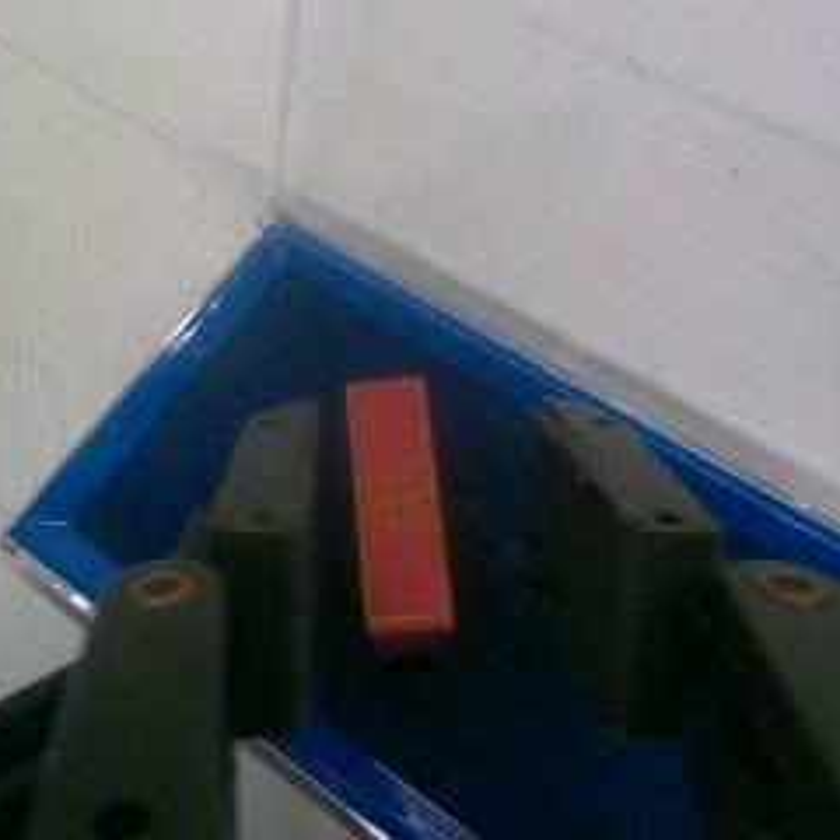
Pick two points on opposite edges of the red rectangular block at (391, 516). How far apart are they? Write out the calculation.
Actual size ≈ 1.1 cm
Opposite edges: (355, 521), (441, 511)
Size in pixels = √((441 − 355)² + (521 − 511)²) = 87 px
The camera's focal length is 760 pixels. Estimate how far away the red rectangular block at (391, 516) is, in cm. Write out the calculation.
Depth = focal length × actual size / size in pixels = 760 × 1.1 / 87 = 9.6 cm
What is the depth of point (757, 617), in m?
0.064
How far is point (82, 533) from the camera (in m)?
0.138
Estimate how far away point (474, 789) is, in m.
0.119
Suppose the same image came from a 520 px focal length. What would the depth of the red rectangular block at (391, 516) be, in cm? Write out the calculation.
Depth = focal length × actual size / size in pixels = 520 × 1.1 / 87 = 6.6 cm
